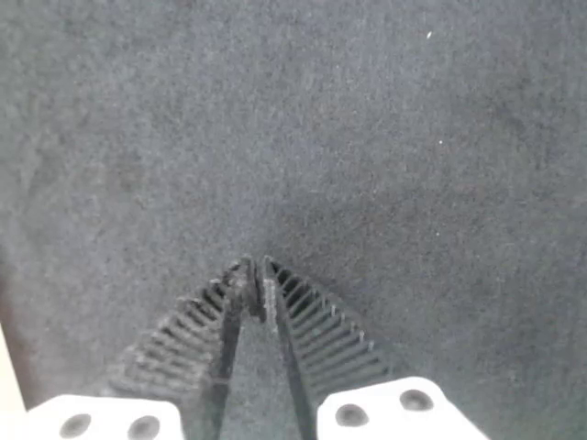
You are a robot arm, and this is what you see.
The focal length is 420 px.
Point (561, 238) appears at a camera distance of 13.1cm.
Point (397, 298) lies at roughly 13.4cm from the camera.
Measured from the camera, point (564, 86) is 12.5cm away.
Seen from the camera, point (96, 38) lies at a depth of 11.9cm.
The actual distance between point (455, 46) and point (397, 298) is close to 7.8cm.
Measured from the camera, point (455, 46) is 12.2cm away.
